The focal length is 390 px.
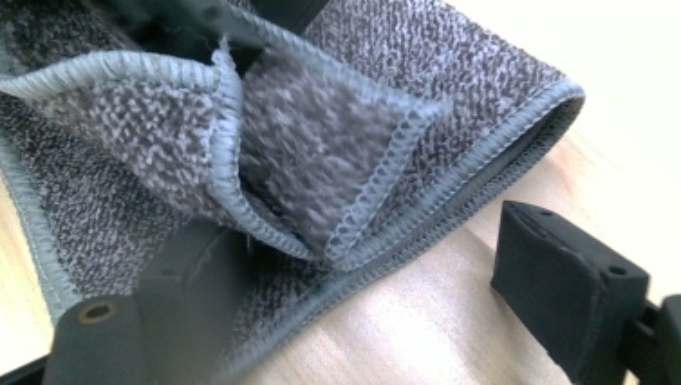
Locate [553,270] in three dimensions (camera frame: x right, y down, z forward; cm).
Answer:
(3.9, 1.4, 7.1)

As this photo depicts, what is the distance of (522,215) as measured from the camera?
0.08 meters

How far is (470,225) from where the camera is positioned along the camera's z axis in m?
0.11

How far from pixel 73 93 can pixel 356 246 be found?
0.06 metres

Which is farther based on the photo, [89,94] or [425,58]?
[425,58]

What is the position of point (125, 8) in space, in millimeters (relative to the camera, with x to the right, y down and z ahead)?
(-40, -35, 74)

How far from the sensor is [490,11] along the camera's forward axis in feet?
0.54

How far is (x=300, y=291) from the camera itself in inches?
3.72

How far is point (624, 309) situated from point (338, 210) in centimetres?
5.3

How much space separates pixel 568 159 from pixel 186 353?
4.75 inches

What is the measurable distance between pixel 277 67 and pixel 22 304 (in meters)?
0.09

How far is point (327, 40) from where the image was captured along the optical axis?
0.11 meters

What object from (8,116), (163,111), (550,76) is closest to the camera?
(163,111)

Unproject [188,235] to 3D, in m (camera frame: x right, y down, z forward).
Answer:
(-0.029, 0.008, 0.074)

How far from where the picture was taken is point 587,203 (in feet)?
0.38

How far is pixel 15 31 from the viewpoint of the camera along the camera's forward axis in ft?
0.29

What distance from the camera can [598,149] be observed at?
12.7 centimetres

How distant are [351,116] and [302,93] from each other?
0.01m

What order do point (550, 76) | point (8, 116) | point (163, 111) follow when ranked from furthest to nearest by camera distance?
point (8, 116) > point (550, 76) > point (163, 111)

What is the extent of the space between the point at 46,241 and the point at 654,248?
6.20 inches

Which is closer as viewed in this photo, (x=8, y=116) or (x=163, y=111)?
(x=163, y=111)

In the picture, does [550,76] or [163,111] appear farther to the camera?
[550,76]

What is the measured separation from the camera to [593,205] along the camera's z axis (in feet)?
0.38
